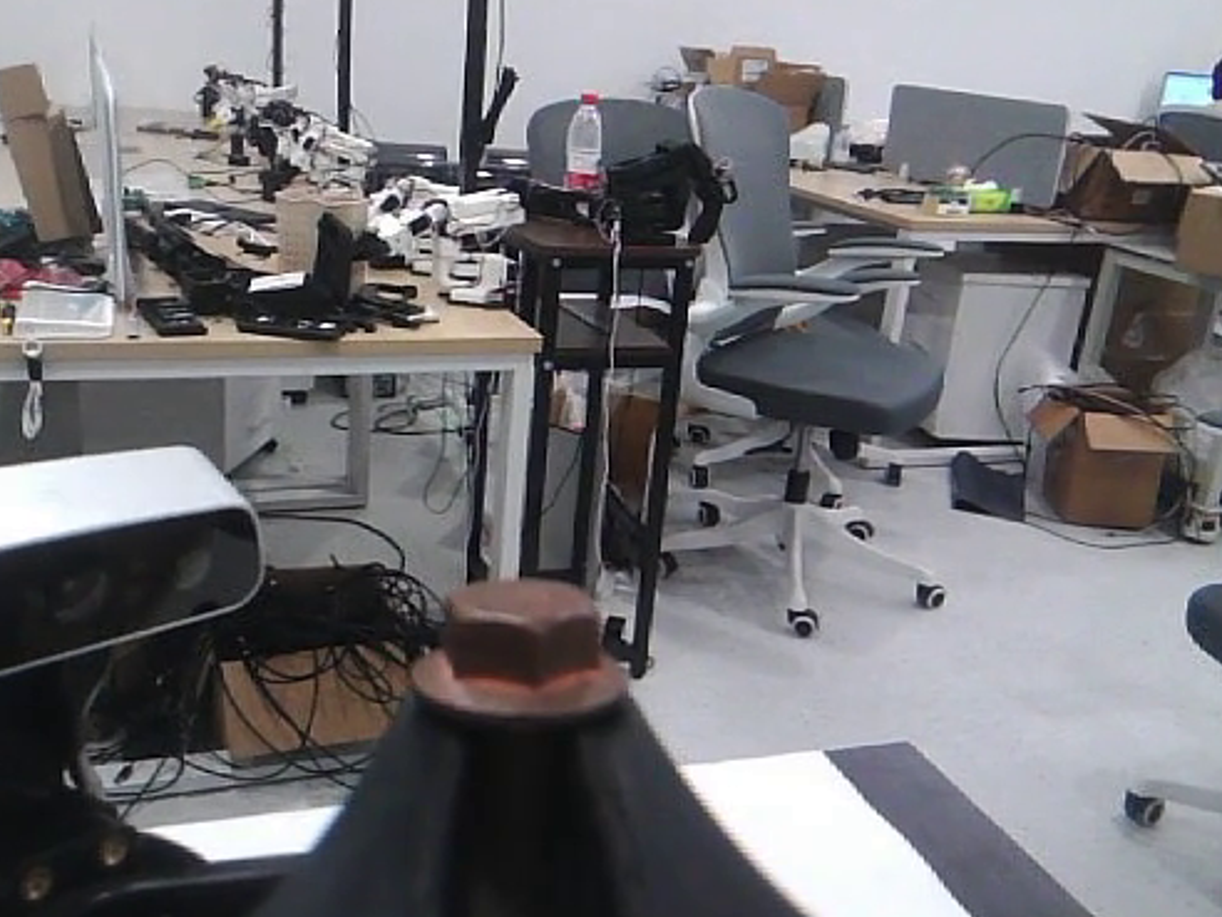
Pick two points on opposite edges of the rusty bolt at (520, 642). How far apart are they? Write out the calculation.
Actual size ≈ 1.2 cm
Edges: (520, 582), (520, 719)
Size in the image = 719 − 582 = 137 px
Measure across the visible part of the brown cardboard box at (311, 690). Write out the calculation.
Actual size ≈ 14.3 cm
Edges: (305, 651), (319, 742)
Size in the image = √((319 − 305)² + (742 − 651)²) = 92 px
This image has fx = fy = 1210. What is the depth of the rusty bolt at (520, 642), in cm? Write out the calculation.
Distance = focal length × actual size ÷ size in the image = 1210 × 1.2 ÷ 137 = 10.6 cm
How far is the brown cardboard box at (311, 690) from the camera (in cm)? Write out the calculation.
Distance = focal length × actual size ÷ size in the image = 1210 × 14.3 ÷ 92 = 188.1 cm
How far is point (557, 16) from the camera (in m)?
4.165
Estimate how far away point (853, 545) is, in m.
2.829
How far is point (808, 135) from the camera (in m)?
4.185
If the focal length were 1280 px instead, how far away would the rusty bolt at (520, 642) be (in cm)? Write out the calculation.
Distance = focal length × actual size ÷ size in the image = 1280 × 1.2 ÷ 137 = 11.2 cm
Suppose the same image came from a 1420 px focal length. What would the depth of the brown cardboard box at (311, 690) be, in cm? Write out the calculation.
Distance = focal length × actual size ÷ size in the image = 1420 × 14.3 ÷ 92 = 220.7 cm
